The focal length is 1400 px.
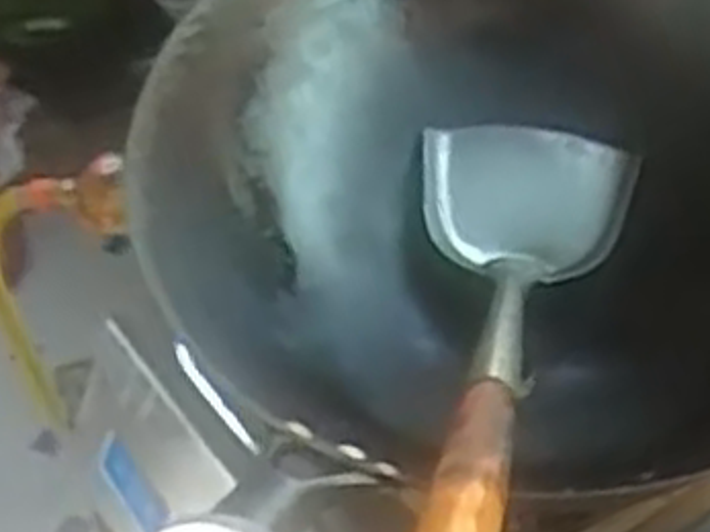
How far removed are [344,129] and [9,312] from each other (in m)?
1.22

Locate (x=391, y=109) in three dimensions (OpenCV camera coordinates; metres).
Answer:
(0.019, -0.077, 0.704)

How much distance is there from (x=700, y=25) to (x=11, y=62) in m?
1.35

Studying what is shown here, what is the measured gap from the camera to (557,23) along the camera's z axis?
2.283 feet

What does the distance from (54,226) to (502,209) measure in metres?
1.25

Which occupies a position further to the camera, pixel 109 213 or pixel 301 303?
pixel 109 213

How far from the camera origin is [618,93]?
2.258 ft

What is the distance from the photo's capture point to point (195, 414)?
2.258 feet

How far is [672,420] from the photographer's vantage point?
0.57 m

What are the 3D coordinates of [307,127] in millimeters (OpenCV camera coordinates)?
(-21, -65, 681)

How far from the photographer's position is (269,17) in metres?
0.68

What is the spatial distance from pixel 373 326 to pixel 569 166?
0.13 meters

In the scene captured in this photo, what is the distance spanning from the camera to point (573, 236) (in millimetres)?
661

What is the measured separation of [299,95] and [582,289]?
6.44 inches

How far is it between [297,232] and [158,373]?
97mm

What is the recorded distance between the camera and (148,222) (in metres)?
0.60

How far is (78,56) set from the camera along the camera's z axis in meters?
1.88

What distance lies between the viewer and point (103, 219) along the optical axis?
1116 mm

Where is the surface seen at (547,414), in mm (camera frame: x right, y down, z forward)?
(83, 64, 595)
